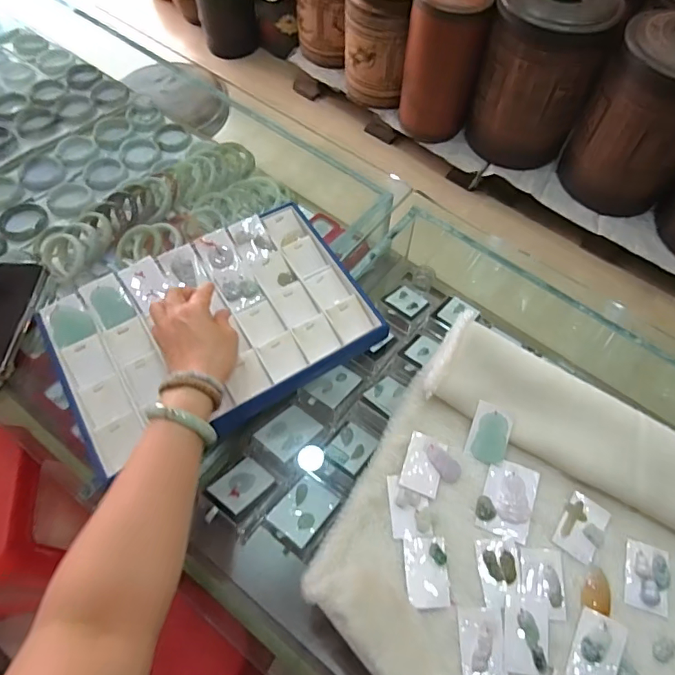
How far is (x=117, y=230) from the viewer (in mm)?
756

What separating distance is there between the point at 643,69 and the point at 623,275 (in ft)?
2.196

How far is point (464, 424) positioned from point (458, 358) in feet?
0.251

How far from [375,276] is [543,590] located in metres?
0.535

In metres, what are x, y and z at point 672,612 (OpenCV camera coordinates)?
(0.336, 0.276, 0.458)

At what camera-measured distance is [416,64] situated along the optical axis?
1.641 metres

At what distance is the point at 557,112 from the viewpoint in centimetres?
150.1

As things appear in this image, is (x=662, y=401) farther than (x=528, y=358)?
Yes

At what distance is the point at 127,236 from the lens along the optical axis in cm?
74.5

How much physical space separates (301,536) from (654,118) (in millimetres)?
1550

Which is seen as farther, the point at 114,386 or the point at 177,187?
the point at 177,187

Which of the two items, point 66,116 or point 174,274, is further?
point 66,116

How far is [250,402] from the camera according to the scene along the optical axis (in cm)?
54.9

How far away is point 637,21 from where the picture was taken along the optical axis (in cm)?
129.3

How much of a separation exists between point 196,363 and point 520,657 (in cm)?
41.7

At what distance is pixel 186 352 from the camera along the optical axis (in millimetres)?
481

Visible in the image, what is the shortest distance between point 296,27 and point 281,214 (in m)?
1.822

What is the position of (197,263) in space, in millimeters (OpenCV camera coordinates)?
(-178, -94, 627)

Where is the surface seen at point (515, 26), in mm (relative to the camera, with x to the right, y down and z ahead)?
(528, -922, 1388)

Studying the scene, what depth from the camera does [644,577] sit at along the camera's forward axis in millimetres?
470

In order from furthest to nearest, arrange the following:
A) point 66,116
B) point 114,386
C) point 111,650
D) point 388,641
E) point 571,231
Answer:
point 571,231, point 66,116, point 114,386, point 388,641, point 111,650

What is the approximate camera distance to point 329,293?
2.032ft

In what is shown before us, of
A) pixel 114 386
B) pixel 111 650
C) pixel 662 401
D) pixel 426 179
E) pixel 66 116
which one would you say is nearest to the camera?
pixel 111 650
